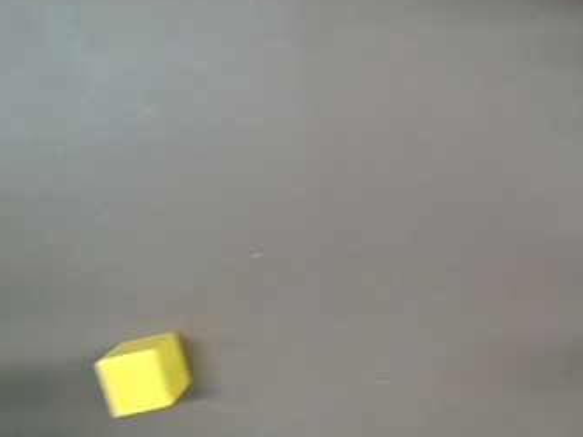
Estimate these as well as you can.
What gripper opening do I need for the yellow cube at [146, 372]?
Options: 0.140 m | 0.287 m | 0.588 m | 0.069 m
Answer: 0.069 m
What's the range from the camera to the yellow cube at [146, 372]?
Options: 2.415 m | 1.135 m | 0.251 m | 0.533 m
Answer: 0.533 m
